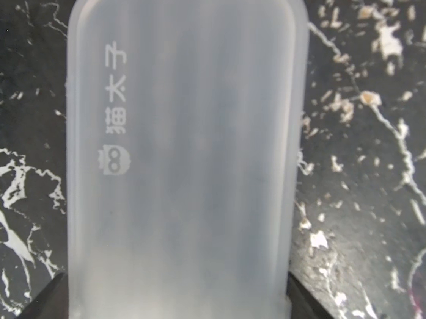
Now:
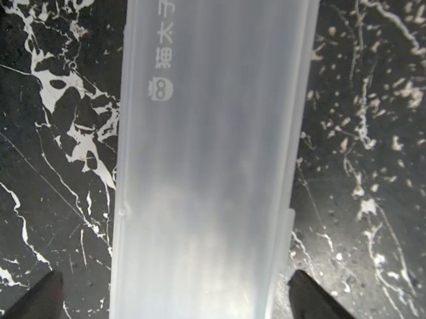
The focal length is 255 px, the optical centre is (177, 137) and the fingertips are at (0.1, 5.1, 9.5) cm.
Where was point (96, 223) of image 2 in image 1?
[18, 305]
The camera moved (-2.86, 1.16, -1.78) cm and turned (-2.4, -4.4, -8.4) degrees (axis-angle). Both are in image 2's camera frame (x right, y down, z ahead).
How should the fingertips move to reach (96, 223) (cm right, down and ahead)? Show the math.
Same point in image 1: (18, 305)
Lens distortion: small
Corrected for the turn = (18, 305) rotated by (2.4, 4.4, 8.4) degrees = (27, 261)
Shift in x = 27 - 96 = -69 px
Pixels from centre = 27 - 177 = -150 px
Depth = (focal length * move right - pixels from centre * move ahead) / shift = (255 * (-2.86) - (-150) * (-1.78)) / (-69) = (-729.3 - 267) / (-69) = -996.3 / (-69) = 14.4 cm
Right of the camera ≈ -4.5 cm
Down from the camera ≈ 4.5 cm
Offset = (right, down, depth) - fingertips = (-4.5, 4.5, 14.4) - (0.1, 5.1, 9.5) = (-4.6, -0.6, 4.9) cm
Is that point where the fingertips would close? no
